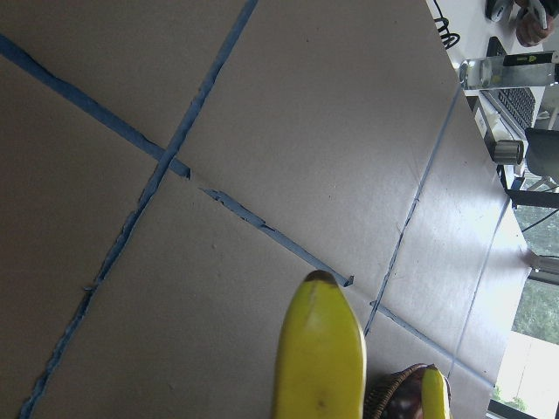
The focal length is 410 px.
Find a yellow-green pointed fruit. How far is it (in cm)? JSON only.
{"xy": [319, 383], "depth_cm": 12.6}
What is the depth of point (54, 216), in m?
0.264
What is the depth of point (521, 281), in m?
1.178
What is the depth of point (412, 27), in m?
0.547
